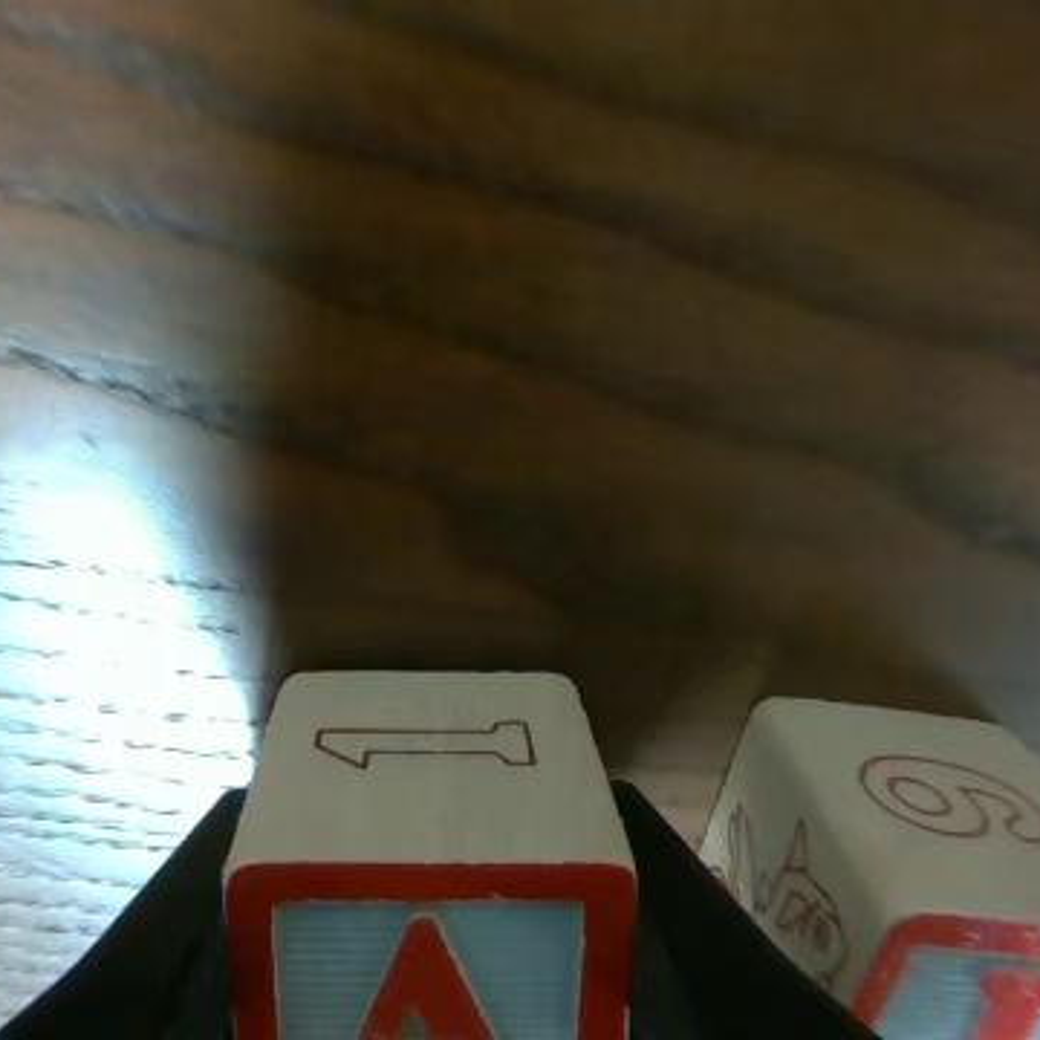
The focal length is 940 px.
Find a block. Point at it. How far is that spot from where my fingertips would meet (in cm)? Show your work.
Where the fingertips would meet: pixel (414, 859), depth ~ 9.5 cm
Block: pixel (429, 865), depth ~ 6.8 cm
Forward = object depth - fingertip depth = 6.8 - 9.5 = -2.7 cm
Right of the fingertips ~ 0.1 cm
Down from the fingertips ~ -0.9 cm
Distance = sqrt(forward**2 + right**2 + down**2) = sqrt((-2.7)**2 + 0.1**2 + (-0.9)**2) = 2.8 cm
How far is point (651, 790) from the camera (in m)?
0.105
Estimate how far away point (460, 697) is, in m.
0.090
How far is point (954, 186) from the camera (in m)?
0.080
